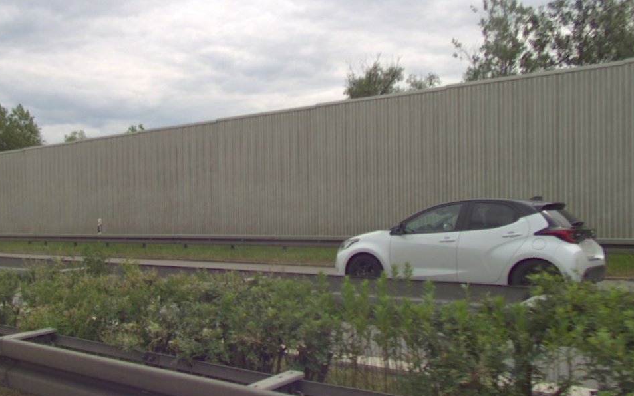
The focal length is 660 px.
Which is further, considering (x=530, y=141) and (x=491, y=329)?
(x=530, y=141)

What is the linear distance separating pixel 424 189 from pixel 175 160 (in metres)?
9.47

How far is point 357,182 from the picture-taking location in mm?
19410

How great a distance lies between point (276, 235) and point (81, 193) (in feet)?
38.6

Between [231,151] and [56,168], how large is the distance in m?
10.1

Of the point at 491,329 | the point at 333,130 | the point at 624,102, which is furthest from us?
the point at 333,130

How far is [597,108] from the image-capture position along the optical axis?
16.1 metres

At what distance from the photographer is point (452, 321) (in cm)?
327

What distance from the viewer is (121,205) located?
25.1m

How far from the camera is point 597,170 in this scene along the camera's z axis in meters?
16.1

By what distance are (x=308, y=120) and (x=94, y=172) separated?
1050cm

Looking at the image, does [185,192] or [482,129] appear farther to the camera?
[185,192]

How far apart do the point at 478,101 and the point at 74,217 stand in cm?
1723

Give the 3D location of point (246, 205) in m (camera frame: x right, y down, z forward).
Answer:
(-2.34, 0.26, 21.65)

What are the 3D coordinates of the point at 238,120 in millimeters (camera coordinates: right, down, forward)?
(-2616, -2459, 21768)

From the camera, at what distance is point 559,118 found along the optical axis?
1654cm

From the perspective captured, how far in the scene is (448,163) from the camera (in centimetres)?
1793

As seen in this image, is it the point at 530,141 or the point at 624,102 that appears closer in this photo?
the point at 624,102

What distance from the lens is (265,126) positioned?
2116 cm

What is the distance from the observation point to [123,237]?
22.2 metres

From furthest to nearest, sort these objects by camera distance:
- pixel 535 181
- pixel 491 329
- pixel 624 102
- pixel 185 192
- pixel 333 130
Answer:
pixel 185 192 → pixel 333 130 → pixel 535 181 → pixel 624 102 → pixel 491 329

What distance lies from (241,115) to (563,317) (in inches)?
751

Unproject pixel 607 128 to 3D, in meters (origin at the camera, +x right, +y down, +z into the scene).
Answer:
(6.34, -1.48, 16.01)
